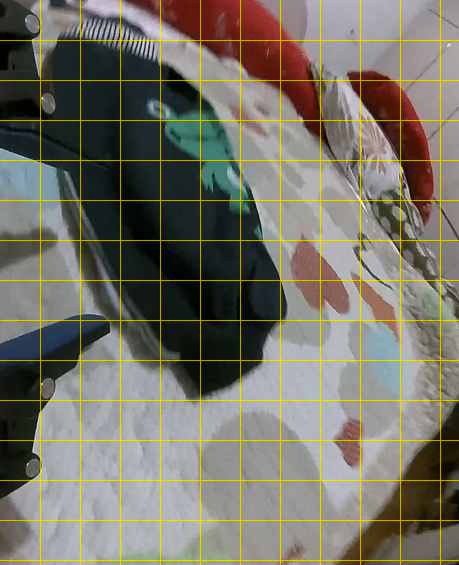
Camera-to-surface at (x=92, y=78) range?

0.183 m

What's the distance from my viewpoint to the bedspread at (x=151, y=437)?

0.119 m

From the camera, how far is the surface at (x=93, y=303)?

0.132 m

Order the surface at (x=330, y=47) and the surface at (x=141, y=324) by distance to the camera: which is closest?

The surface at (x=141, y=324)

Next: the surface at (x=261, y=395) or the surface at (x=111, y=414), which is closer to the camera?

The surface at (x=111, y=414)

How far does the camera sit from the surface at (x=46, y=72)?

0.187 m

